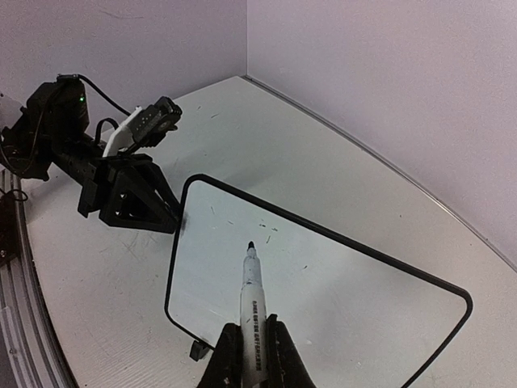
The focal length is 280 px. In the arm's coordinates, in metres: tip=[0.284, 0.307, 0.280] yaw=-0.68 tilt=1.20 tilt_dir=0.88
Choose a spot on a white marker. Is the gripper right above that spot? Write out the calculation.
White marker: at (252, 293)
Going straight down, the gripper lands at: (258, 334)
Error right in the picture ≈ -0.002 m
Error up in the picture ≈ 0.017 m
Picture right, in the arm's axes = (cos(yaw), sin(yaw)) = (cos(-0.68), sin(-0.68)) = (0.778, -0.629)
Picture up, in the arm's axes = (-sin(yaw), cos(yaw)) = (0.629, 0.778)
Move = error right * picture right + error up * picture up = -0.002 * (0.778, -0.629) + 0.017 * (0.629, 0.778) = (0.009, 0.014) m
New position = tip + move = (0.284, 0.307) + (0.009, 0.014) = (0.293, 0.321) m
Length of the move = sqrt(0.009^2 + 0.014^2) = 0.017 m
Lined up (within 0.02 m)? 0.017 < 0.02, so yes
